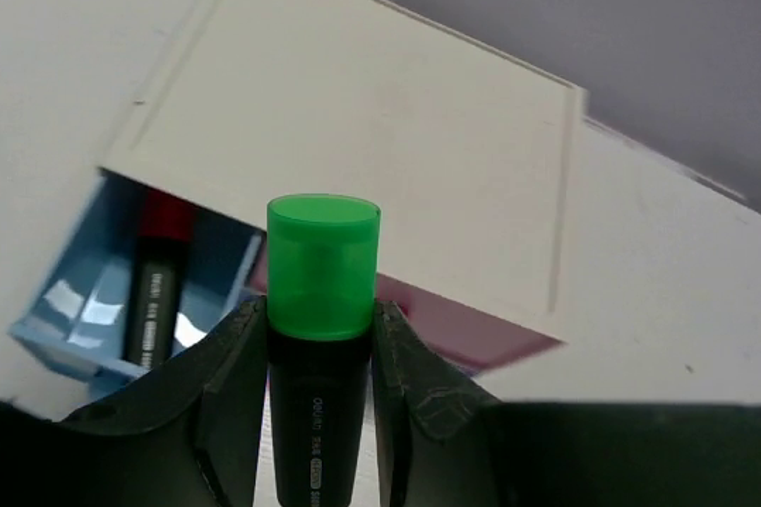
How long is the translucent green cap at its longest point? Reply in plain English.
=> In the real world, the longest dimension of the translucent green cap is about 37 millimeters.
Tell me how wide the translucent green cap is. Reply in plain English.
=> The real-world width of the translucent green cap is close to 25 millimeters.
I want to know how far the translucent green cap is from the camera. Reply in plain English.
=> The translucent green cap sits 123 millimeters from the camera.
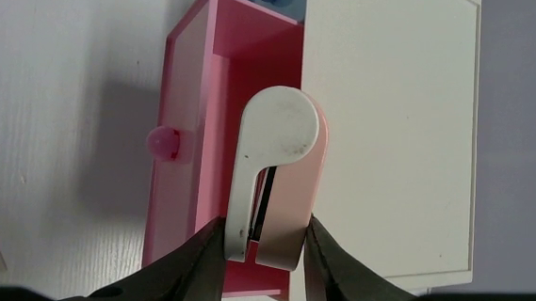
Tell me how wide the round pink knob is. Reply in plain English.
=> The real-world width of the round pink knob is close to 17 millimeters.
I want to know how far the round pink knob is from the camera. Reply in plain English.
=> The round pink knob sits 191 millimeters from the camera.
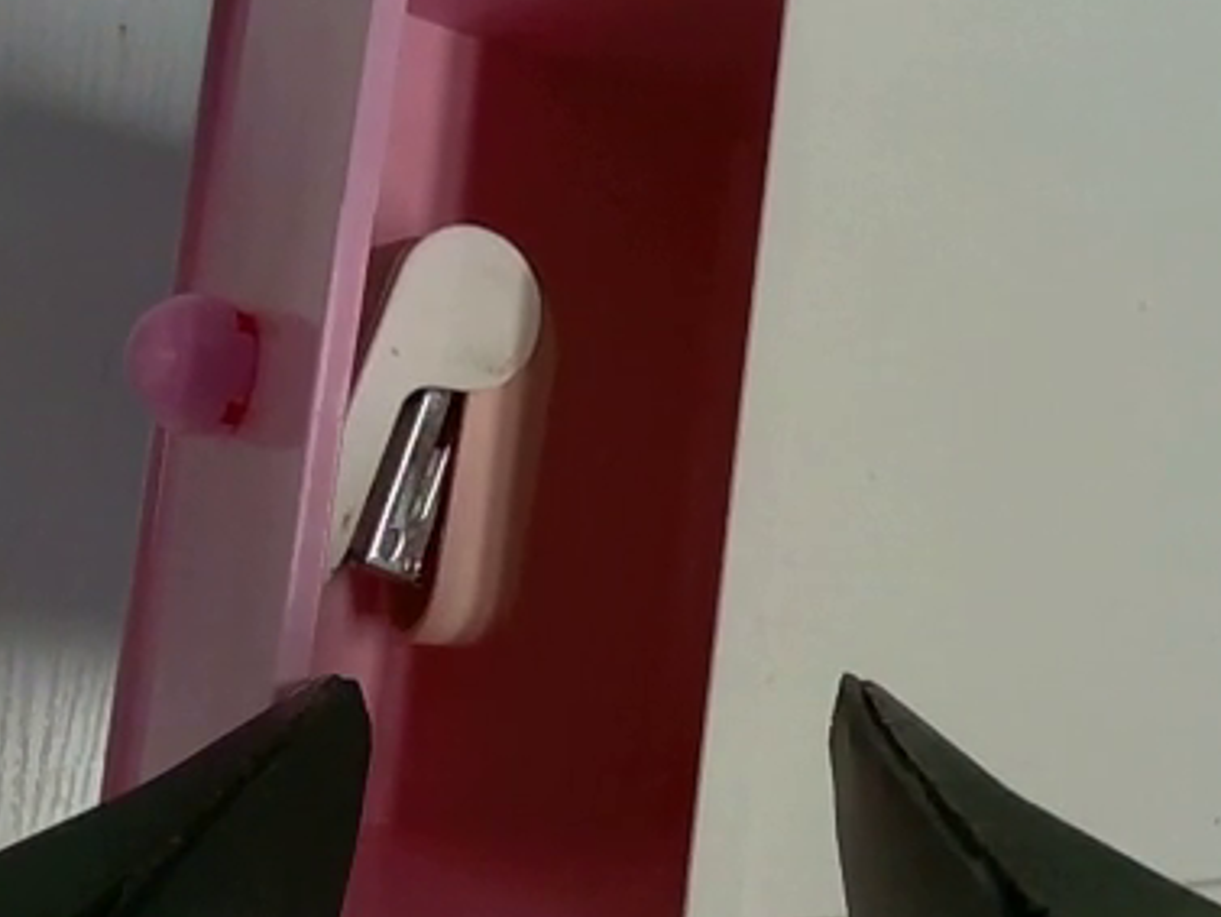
I want to know how far the drawer box seen at (918, 406) is from the camera. Reply in plain English.
=> The drawer box seen at (918, 406) sits 190 millimeters from the camera.
